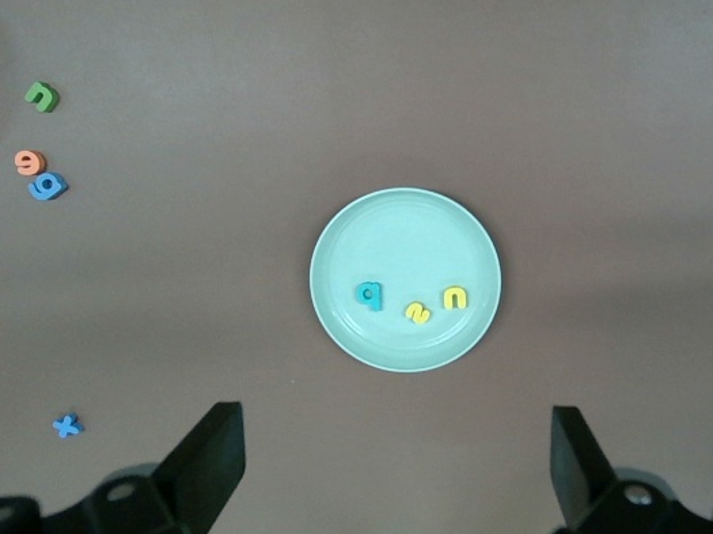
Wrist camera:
Determine the axial distance between the fingertips and the mint-green plate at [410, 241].
A) 28 centimetres
B) 56 centimetres
C) 39 centimetres
C
Is the pointing axis of your fingers within 3 centimetres of the mint-green plate?
A) Yes
B) No
A
